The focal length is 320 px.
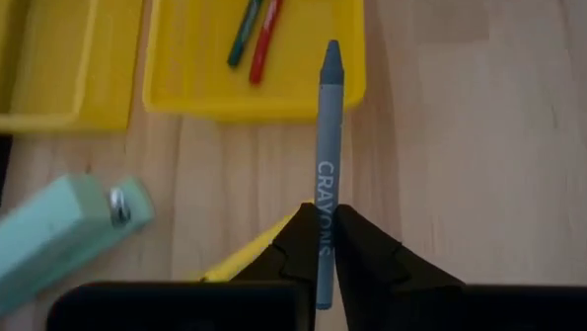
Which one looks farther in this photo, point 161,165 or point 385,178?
point 161,165

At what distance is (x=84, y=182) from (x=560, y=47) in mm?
301

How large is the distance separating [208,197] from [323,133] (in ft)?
0.43

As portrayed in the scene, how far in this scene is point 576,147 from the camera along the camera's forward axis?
188 mm

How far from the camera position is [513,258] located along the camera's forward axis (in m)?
0.18

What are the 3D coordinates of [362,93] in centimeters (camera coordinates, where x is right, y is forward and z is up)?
(3.3, 15.3, 3.5)

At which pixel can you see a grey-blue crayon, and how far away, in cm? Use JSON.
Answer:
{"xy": [328, 155], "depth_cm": 10.2}

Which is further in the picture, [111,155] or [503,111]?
[111,155]

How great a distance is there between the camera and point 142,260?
0.678ft

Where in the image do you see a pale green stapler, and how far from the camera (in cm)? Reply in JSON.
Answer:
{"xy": [52, 232], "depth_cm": 16.5}

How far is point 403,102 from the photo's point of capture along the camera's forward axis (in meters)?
0.21

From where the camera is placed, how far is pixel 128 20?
0.22 m

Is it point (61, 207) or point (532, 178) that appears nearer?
point (61, 207)

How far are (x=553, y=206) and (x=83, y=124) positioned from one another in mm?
284

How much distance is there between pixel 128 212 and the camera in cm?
20.4

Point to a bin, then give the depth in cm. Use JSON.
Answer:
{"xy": [251, 103], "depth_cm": 15.9}

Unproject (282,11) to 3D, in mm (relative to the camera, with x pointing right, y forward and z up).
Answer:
(-8, 229, 110)

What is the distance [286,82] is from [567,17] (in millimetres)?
191

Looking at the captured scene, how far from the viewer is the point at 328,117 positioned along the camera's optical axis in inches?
3.96

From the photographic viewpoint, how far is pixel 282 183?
8.11 inches
